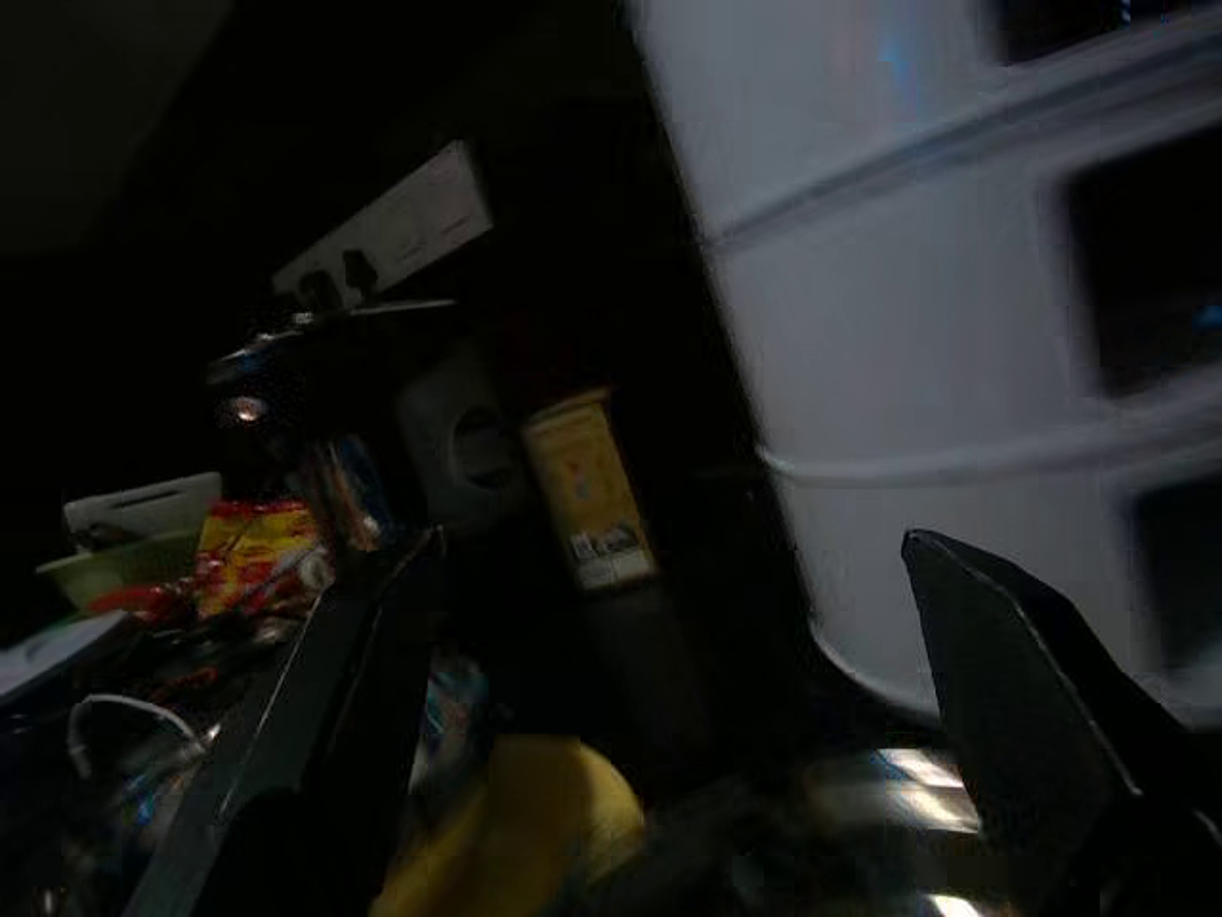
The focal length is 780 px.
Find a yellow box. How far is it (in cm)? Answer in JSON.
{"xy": [590, 495], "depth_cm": 60.4}
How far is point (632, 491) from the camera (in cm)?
60.4
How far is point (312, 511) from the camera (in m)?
0.542
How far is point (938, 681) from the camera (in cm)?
10.2
